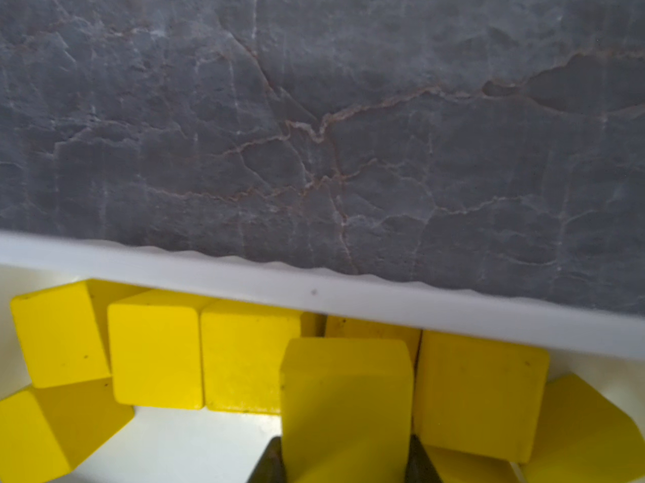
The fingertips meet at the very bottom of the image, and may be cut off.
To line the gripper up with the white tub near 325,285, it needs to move 0.3 centimeters to the left.
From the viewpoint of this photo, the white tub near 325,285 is 5.7 centimeters away.
